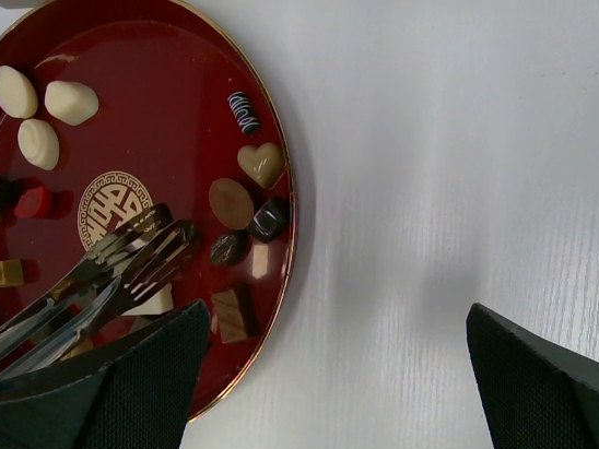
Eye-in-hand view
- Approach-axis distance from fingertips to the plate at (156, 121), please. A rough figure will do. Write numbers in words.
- Eighteen centimetres.
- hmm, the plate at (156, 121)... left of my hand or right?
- Left.
